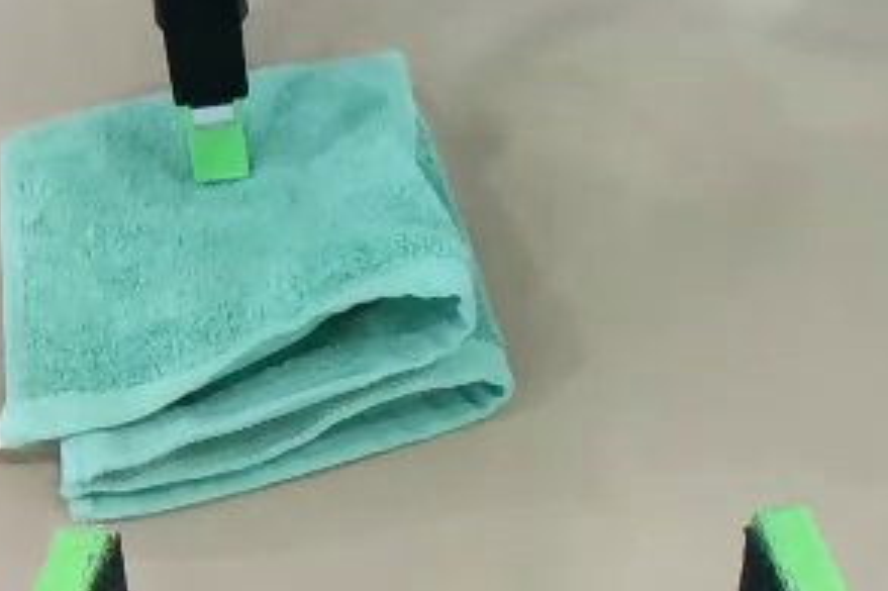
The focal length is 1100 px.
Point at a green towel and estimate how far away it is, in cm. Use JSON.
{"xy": [277, 325], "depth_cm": 37.1}
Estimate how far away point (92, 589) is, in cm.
11.5
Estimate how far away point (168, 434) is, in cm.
37.5
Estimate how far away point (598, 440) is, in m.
0.386
